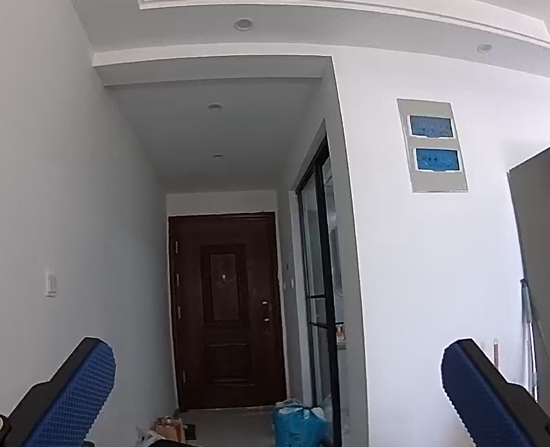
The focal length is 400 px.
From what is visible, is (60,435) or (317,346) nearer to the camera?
(60,435)

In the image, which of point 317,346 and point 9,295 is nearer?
point 9,295

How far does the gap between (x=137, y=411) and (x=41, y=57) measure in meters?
2.219

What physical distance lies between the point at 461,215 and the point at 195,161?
241.2cm

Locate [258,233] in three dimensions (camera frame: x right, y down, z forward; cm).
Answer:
(-18.8, 10.9, 445.5)

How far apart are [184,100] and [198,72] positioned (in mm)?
425

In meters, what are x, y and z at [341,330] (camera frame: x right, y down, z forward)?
(0.436, 0.697, 2.494)

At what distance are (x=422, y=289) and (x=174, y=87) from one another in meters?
1.762

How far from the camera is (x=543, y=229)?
5.239ft

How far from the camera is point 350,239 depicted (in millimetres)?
1789

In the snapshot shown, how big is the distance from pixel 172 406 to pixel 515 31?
13.838 feet

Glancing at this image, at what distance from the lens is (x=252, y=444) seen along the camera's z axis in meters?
2.888

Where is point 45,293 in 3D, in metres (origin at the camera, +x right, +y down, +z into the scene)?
(-0.840, 0.255, 1.261)

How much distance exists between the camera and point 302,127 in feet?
9.194

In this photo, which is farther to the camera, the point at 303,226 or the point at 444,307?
the point at 303,226

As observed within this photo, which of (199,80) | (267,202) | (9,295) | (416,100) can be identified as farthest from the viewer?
(267,202)

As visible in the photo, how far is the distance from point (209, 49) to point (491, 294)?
1868 millimetres

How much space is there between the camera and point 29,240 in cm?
116.0

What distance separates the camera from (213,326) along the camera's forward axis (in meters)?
4.186

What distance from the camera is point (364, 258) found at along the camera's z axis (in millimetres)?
1706

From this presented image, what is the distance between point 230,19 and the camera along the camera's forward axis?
1.676 meters

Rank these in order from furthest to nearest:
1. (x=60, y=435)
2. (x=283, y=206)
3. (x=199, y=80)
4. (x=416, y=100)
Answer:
1. (x=283, y=206)
2. (x=199, y=80)
3. (x=416, y=100)
4. (x=60, y=435)

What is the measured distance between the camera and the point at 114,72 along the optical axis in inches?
73.59
